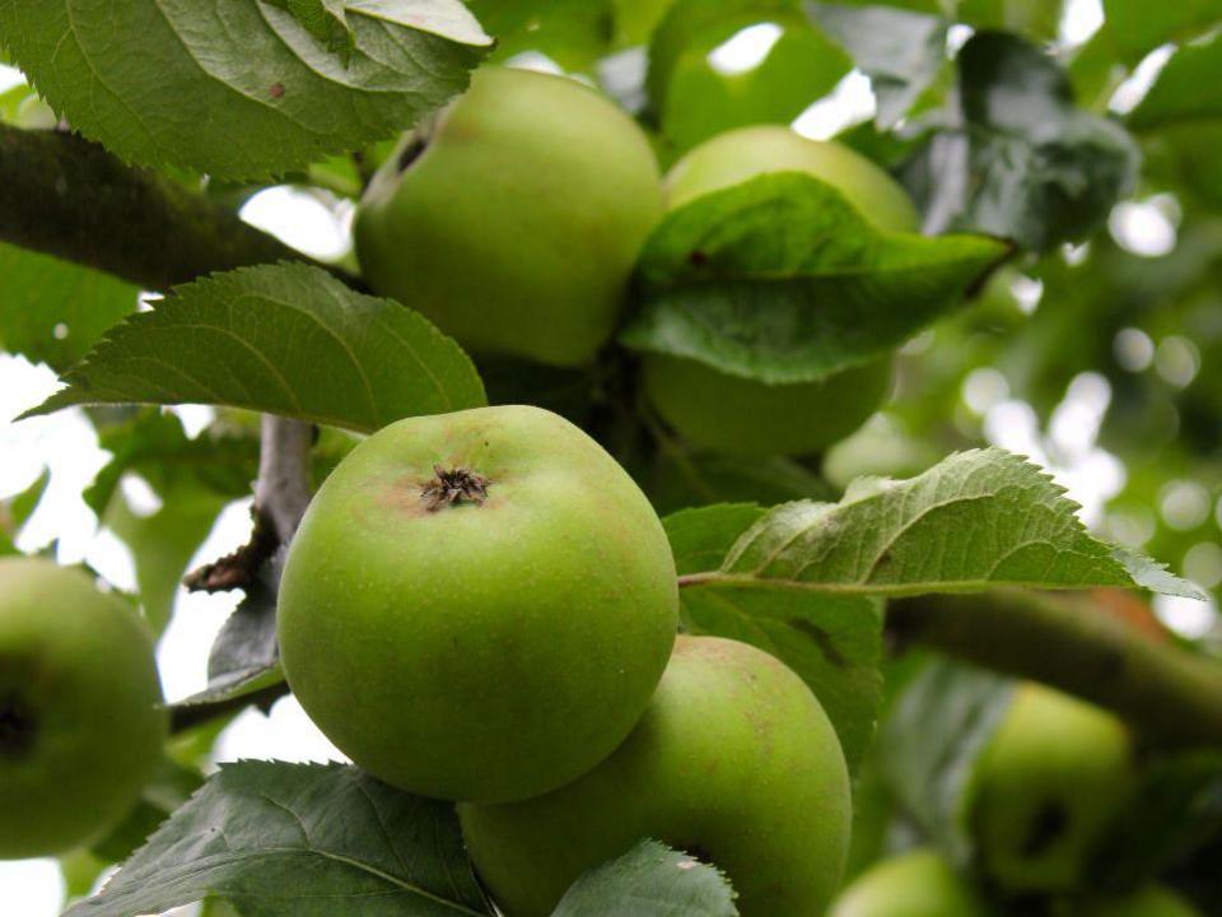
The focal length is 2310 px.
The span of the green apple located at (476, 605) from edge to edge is 2.6 in.
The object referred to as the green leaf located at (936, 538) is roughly 3.6 in long.
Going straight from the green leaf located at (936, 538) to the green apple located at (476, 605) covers 3.5 in.
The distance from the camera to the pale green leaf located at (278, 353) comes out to 16.4 in.
